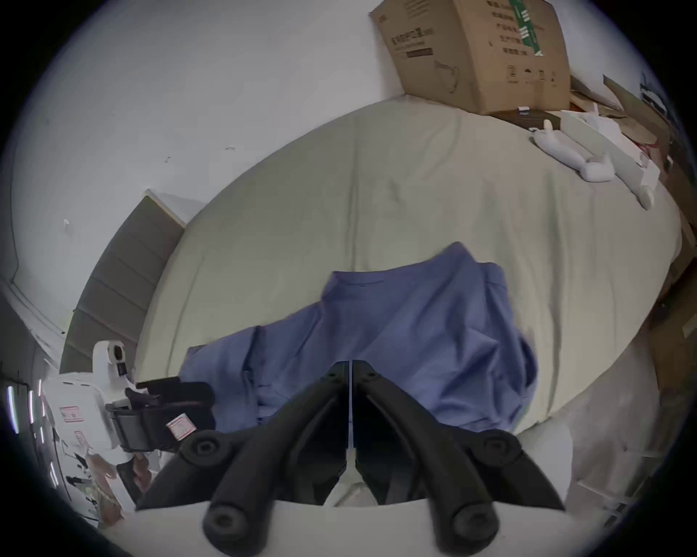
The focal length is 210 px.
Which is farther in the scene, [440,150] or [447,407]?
[440,150]

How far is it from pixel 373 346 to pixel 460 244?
151mm

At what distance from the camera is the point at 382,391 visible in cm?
7.5

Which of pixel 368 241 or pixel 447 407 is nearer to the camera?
pixel 447 407

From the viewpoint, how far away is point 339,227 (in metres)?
0.318

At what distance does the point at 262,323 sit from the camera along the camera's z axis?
10.91 inches

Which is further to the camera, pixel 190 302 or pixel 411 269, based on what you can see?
pixel 190 302

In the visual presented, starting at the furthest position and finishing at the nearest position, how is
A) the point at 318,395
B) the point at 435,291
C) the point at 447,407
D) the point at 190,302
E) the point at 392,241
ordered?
the point at 190,302, the point at 392,241, the point at 435,291, the point at 447,407, the point at 318,395

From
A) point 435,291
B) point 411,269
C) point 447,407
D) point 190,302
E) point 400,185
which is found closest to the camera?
point 447,407

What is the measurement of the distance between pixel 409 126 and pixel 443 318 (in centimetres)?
53.9

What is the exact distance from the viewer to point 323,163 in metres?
0.495

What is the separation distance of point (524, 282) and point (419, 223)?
152 mm

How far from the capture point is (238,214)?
0.564 m

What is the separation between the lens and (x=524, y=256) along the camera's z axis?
0.587ft

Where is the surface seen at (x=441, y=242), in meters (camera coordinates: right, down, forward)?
(0.113, -0.044, 0.232)

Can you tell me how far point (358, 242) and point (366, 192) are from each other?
11.8 cm

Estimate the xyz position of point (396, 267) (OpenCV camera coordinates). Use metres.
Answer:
(0.057, -0.014, 0.239)

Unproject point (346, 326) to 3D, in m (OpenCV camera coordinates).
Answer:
(-0.002, 0.050, 0.212)

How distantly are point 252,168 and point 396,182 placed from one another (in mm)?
886

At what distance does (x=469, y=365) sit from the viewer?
0.145 m

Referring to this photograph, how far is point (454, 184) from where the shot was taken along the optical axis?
0.898 feet

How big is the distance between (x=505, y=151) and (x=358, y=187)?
30.7cm

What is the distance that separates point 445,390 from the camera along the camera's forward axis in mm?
145
